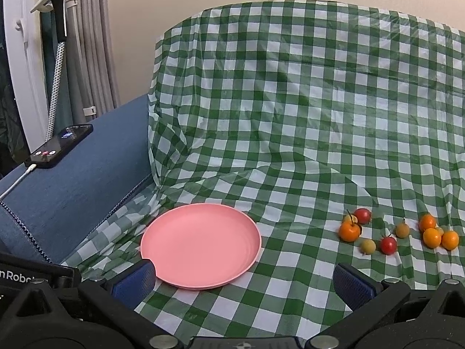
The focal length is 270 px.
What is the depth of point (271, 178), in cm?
62.6
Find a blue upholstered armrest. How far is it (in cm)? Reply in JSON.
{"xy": [57, 205], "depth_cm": 35.0}
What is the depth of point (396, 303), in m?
0.070
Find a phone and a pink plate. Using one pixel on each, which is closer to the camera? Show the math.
Phone: at (47, 155), depth ≈ 37.7 cm
Pink plate: at (197, 246), depth ≈ 45.0 cm
Depths: 37.7 < 45.0
Closer to the camera: phone
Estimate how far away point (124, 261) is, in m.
0.408
